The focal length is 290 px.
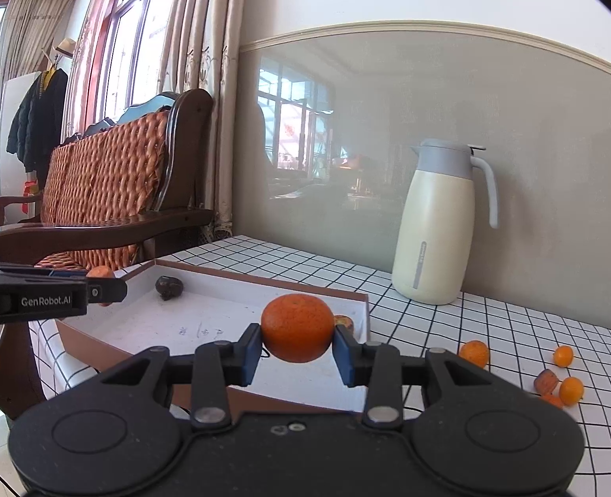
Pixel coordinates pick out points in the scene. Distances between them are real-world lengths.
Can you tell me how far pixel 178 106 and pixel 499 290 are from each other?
2.822ft

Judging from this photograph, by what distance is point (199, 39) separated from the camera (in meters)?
0.687

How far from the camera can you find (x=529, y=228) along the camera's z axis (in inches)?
18.04

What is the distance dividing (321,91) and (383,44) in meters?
0.190

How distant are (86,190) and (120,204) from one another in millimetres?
387

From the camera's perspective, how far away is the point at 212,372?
7.4cm

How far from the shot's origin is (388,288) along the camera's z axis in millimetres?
518

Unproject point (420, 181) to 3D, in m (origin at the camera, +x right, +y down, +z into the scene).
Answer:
(0.188, -0.111, 0.448)

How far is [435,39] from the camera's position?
0.469 m

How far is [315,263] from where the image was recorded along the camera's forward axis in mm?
617

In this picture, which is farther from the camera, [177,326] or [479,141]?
[479,141]

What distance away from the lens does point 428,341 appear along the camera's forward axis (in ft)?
1.169

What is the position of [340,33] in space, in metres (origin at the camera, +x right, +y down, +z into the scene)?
(0.086, -0.518, 0.570)

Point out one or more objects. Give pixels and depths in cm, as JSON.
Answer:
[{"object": "round orange", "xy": [298, 328], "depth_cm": 13.1}, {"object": "cream jug", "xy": [437, 226], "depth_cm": 43.2}]

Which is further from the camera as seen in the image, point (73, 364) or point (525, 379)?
point (525, 379)

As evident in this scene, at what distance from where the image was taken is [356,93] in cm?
59.0

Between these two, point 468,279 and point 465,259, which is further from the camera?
point 468,279

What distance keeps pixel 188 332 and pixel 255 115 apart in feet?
2.019
